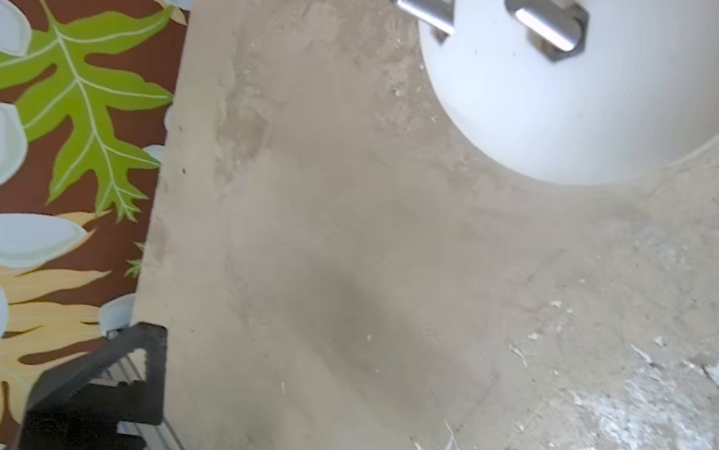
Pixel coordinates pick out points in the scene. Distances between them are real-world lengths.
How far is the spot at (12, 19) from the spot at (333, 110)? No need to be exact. 345 mm
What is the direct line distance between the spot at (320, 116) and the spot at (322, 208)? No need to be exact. 63 mm
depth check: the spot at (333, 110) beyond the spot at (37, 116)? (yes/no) No
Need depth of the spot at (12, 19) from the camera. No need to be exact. 475 mm
